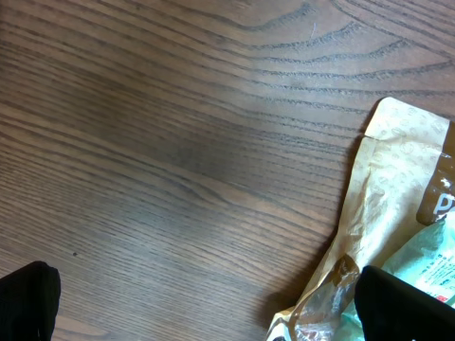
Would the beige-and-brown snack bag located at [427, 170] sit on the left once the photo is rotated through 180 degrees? yes
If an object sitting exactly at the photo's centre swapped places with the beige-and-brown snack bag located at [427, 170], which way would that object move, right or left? right
